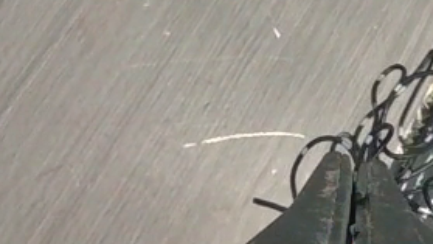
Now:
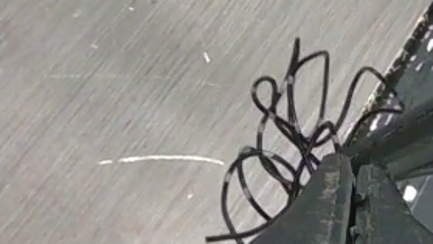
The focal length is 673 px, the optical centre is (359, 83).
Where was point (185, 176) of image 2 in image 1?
[267, 152]
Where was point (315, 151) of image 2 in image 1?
[388, 121]
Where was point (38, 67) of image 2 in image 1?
[116, 59]
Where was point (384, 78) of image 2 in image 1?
out of view
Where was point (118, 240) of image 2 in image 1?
[209, 219]
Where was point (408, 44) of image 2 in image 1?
out of view
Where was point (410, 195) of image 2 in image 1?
out of view
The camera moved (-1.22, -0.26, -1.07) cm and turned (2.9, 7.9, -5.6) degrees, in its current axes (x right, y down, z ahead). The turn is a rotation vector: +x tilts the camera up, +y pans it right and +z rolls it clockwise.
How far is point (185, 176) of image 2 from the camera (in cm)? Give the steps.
In image 1: (267, 152)
Lens distortion: small
Corrected for the turn = (267, 152) rotated by (-2.9, -7.9, 5.6) degrees = (161, 175)
Disparity in x = 161 - 185 = -24 px
Pixels from centre = 161 - 359 = -198 px
Depth = (focal length * move right - pixels from centre * move ahead) / disparity = (673 * (-1.22) - (-198) * (-1.07)) / (-24) = (-821.06 - 211.86) / (-24) = -1032.92 / (-24) = 43.0 cm
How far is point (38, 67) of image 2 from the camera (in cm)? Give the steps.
In image 1: (116, 59)
Lens distortion: small
Corrected for the turn = (116, 59) rotated by (-2.9, -7.9, 5.6) degrees = (8, 63)
Disparity in x = 8 - 38 = -30 px
Pixels from centre = 8 - 359 = -351 px
Depth = (focal length * move right - pixels from centre * move ahead) / disparity = (673 * (-1.22) - (-351) * (-1.07)) / (-30) = (-821.06 - 375.57) / (-30) = -1196.63 / (-30) = 39.9 cm
